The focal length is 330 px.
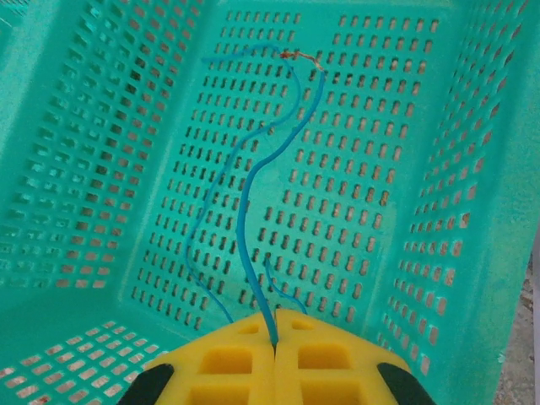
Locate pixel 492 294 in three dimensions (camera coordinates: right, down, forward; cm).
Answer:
(6.4, 2.7, 9.5)

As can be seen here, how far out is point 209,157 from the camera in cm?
26.2

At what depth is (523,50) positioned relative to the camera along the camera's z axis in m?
0.110

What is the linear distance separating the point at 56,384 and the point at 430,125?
26.4cm

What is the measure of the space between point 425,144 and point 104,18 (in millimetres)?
223

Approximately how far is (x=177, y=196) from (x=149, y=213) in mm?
29

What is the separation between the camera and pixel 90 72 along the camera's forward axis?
0.217m

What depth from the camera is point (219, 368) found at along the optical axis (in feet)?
0.239

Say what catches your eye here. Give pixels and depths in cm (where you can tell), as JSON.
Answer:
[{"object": "blue cable", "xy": [241, 228]}, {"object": "teal basket", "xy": [379, 126], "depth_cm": 21.9}]

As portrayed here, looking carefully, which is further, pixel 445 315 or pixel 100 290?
pixel 100 290

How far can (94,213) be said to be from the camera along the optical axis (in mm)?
239

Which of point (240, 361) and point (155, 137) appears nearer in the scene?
point (240, 361)

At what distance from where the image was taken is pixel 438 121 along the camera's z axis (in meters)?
0.195

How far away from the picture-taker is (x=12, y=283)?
206mm

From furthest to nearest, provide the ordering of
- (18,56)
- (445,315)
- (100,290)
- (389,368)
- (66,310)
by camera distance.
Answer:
(100,290)
(66,310)
(18,56)
(445,315)
(389,368)

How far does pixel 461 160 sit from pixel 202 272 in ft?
0.596

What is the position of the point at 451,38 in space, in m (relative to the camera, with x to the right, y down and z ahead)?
(0.115, -0.105, 0.207)

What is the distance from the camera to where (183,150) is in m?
0.271
